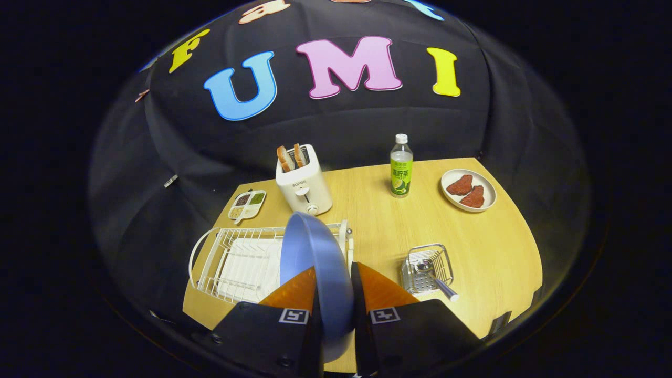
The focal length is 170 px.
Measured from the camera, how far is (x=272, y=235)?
1.522ft

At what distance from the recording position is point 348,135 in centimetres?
62.3

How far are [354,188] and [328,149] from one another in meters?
0.225

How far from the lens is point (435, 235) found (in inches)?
14.96

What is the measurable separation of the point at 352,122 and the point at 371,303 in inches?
25.11

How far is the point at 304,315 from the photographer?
0.203ft

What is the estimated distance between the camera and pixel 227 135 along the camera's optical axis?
1.838ft

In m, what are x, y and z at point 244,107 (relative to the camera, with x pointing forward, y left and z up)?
(0.489, 0.362, 0.382)

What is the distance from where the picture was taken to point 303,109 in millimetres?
536

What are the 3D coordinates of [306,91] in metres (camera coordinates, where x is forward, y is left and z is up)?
(0.485, 0.118, 0.416)

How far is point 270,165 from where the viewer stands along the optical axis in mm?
696

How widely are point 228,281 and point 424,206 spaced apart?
61.9 centimetres

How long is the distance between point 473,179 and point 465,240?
285 mm

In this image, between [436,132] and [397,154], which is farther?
[436,132]

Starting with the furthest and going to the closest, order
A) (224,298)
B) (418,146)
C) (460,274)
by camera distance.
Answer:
(418,146) > (224,298) > (460,274)

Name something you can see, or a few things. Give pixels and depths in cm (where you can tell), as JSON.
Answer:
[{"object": "white toaster", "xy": [305, 184], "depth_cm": 41.4}, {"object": "white wire dish rack", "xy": [231, 262]}, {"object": "blue plate", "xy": [315, 262]}, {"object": "small compartment tray", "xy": [247, 205], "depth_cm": 57.5}, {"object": "green-labelled bottle", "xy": [401, 167], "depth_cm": 42.4}, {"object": "table", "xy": [499, 247]}]

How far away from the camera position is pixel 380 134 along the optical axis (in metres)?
0.629
